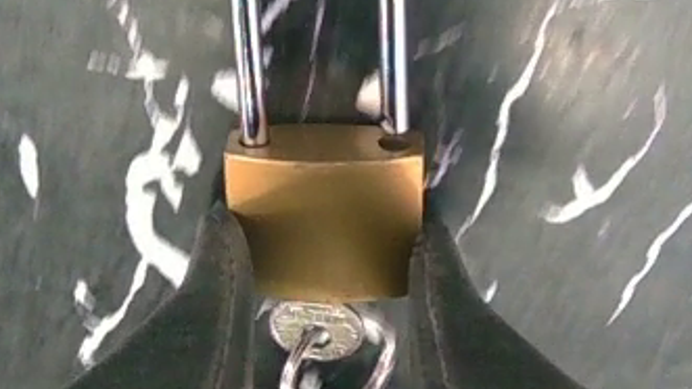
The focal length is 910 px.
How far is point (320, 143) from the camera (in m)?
0.136
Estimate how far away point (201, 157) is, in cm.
14.7
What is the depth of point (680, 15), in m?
0.131
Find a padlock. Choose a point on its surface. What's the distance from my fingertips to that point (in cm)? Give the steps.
Where the fingertips would meet: at (304, 227), depth ≈ 14.9 cm
Padlock: at (323, 182), depth ≈ 13.3 cm
Ahead = object depth - fingertip depth = 13.3 - 14.9 = -1.6 cm
Right of the fingertips ≈ 0.3 cm
Down from the fingertips ≈ -0.8 cm
Total distance = √(ahead² + right² + down²) = √((-1.6)² + 0.3² + (-0.8)²) = 1.8 cm
